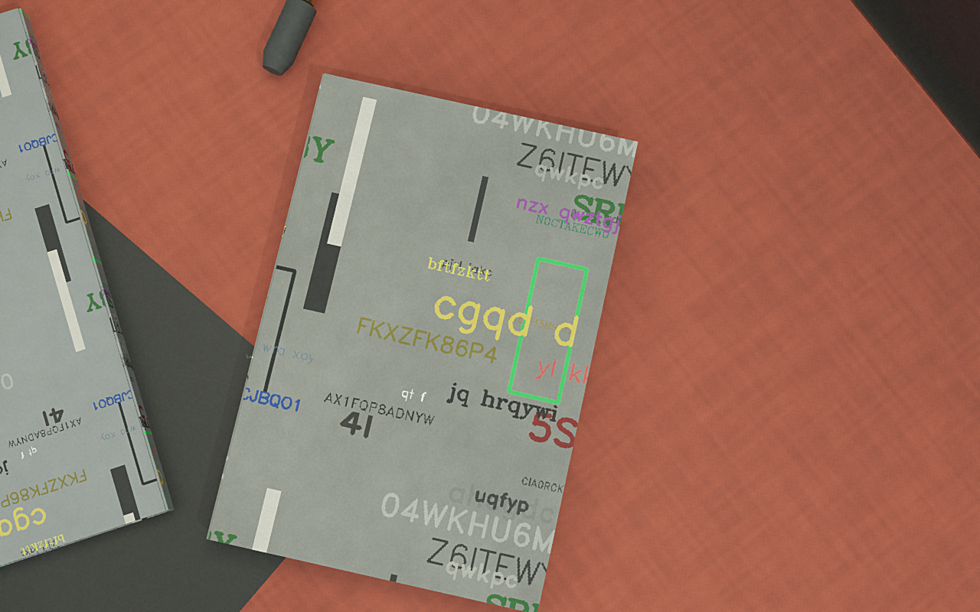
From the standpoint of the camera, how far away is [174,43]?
0.608m

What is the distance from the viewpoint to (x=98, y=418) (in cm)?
57.1

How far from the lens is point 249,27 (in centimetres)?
61.0

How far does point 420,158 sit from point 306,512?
16.4cm

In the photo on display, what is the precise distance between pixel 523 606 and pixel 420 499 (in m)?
0.063

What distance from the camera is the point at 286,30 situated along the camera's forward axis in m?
0.594

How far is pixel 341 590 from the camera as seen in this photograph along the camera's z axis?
1.882 feet

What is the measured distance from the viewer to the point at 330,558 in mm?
558

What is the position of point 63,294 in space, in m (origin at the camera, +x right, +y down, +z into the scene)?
(-0.190, -0.005, 0.579)

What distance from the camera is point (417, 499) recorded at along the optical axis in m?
0.561

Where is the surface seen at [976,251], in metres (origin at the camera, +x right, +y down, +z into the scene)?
(0.224, -0.025, 0.597)

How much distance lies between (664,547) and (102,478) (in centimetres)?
24.9

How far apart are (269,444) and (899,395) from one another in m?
0.283

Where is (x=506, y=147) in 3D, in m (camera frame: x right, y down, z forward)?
(0.007, -0.071, 0.584)

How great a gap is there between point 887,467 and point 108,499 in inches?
13.60

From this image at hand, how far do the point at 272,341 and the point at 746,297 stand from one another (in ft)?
0.704

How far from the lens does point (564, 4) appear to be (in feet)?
2.009

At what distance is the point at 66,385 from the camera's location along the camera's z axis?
573 mm
